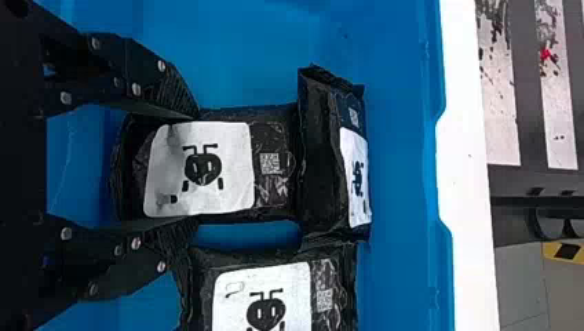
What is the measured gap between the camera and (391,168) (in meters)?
0.234

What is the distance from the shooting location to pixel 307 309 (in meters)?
0.195

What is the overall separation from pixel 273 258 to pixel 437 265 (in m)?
0.115

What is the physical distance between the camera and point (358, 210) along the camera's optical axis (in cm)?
20.9

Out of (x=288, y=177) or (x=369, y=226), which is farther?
(x=369, y=226)

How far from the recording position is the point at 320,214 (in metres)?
0.191

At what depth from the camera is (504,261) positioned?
1.576m

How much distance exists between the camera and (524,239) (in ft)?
5.491

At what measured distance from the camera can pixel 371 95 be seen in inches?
9.99

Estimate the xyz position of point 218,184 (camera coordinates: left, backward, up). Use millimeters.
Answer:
(46, -177, -12)

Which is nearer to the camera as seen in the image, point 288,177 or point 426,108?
point 288,177

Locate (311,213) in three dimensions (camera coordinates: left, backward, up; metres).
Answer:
(-0.010, -0.192, -0.031)

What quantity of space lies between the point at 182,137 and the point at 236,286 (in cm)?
9.2

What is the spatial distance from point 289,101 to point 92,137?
0.137 metres

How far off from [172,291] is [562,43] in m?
2.972

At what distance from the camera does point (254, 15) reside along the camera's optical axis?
0.234 metres

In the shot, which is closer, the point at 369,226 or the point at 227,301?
the point at 227,301

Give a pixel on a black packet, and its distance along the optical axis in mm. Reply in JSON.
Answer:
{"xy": [277, 195], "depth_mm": 193}
